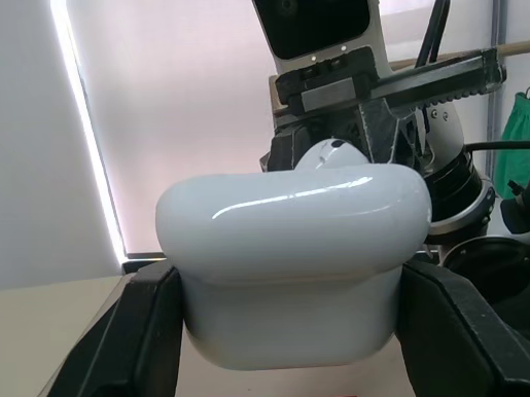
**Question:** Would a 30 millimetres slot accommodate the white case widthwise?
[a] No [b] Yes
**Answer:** [a]

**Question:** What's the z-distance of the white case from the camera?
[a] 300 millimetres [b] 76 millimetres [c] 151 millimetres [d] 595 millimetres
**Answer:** [b]

